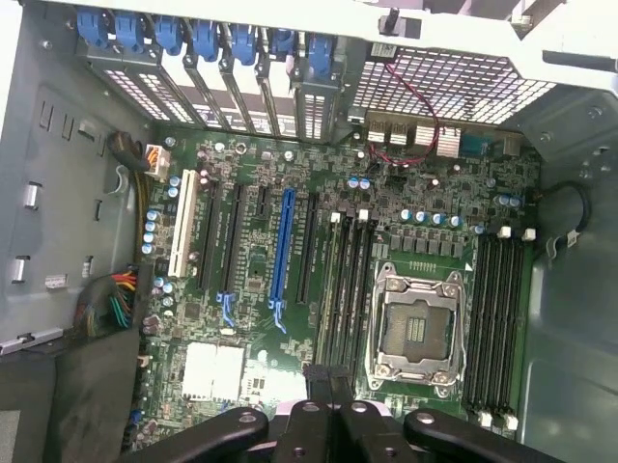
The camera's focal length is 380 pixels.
In camera coordinates, the spot at (357, 425) has a depth of 3.5 in.
Of the spot at (127, 326) and the spot at (58, 198), the one in front from the camera's view is the spot at (58, 198).
Between the spot at (533, 346) and the spot at (301, 408), the one closer to the camera is the spot at (301, 408).
In camera coordinates, the spot at (400, 367) has a depth of 11.9 in.
Looking through the camera, the spot at (543, 368) is about 11.3 in away.
